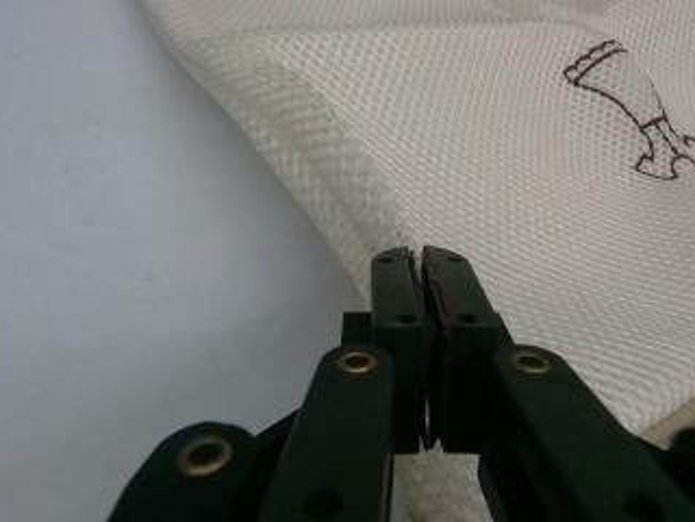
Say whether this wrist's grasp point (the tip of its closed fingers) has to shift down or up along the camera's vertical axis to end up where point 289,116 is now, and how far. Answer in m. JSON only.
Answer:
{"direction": "up", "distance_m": 0.053}

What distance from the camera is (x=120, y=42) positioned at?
0.213 m

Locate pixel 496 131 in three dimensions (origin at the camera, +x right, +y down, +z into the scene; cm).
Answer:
(6.2, -5.3, 19.2)

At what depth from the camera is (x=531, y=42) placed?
0.209m

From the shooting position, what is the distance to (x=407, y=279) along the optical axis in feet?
0.308

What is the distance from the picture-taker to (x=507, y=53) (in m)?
0.205

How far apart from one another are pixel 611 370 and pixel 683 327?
1.65 inches

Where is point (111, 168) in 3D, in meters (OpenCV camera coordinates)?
(-0.087, -0.034, 0.176)

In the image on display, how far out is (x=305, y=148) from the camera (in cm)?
14.7

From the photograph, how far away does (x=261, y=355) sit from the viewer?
0.482ft

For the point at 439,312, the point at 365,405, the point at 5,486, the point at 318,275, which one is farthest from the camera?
the point at 318,275

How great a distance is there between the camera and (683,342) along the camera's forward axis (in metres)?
0.162

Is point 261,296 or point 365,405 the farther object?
point 261,296

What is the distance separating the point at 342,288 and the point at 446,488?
84mm

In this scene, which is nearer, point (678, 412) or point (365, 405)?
point (365, 405)

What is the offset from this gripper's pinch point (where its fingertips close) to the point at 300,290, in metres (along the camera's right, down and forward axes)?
(-0.031, 0.003, 0.049)

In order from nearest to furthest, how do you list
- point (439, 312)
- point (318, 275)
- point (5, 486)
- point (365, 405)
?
point (365, 405)
point (439, 312)
point (5, 486)
point (318, 275)

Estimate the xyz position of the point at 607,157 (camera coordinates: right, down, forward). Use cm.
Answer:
(11.4, -4.5, 20.0)

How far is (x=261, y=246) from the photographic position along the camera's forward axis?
0.550 feet

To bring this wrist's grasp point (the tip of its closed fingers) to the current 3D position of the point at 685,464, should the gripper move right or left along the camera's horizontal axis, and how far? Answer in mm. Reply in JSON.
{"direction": "right", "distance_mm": 26}

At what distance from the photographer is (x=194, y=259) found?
0.161m

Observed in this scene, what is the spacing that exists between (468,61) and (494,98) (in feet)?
0.063

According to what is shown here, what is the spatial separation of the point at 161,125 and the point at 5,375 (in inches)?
4.13

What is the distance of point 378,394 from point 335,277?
10.1cm

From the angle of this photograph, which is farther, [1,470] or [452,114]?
[452,114]

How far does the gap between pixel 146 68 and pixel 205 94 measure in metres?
0.029

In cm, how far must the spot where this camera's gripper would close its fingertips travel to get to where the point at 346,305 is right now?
5.1
